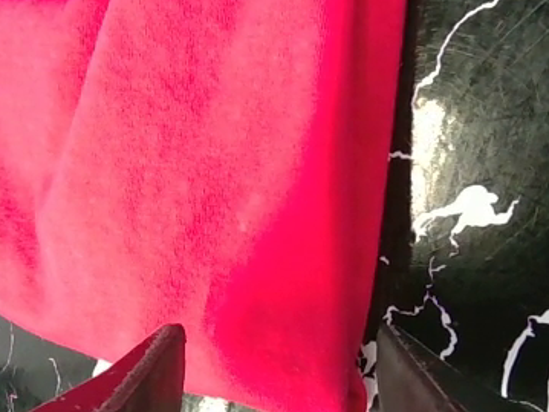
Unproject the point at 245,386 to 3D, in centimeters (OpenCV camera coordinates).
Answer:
(-0.8, 4.7, 15.3)

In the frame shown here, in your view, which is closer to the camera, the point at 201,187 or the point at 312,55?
the point at 312,55

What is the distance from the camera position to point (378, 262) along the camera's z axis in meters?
0.149

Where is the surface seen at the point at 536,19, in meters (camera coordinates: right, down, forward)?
(0.052, -0.037, 0.121)

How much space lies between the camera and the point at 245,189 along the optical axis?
5.60 inches

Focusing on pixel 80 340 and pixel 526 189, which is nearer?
pixel 526 189

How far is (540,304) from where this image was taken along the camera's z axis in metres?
0.127

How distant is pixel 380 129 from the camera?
135 mm

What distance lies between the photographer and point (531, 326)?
12.9cm

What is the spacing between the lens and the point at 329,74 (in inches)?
4.99

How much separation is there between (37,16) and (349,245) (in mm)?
115

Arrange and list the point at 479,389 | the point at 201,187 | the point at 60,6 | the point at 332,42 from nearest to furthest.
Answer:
the point at 479,389
the point at 332,42
the point at 201,187
the point at 60,6

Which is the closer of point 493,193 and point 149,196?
point 493,193

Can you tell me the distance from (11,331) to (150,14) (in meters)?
0.169

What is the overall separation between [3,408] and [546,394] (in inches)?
9.51

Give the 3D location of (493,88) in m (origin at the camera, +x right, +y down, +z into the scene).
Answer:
(0.046, -0.025, 0.127)

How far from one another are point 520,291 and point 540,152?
0.030 meters

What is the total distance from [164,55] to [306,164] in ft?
0.153

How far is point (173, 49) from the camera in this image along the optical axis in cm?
14.8

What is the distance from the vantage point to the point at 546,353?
0.417 ft

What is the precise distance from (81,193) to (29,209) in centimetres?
4.0

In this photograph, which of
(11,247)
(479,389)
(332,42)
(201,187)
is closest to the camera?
(479,389)

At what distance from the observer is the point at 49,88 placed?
0.180 m
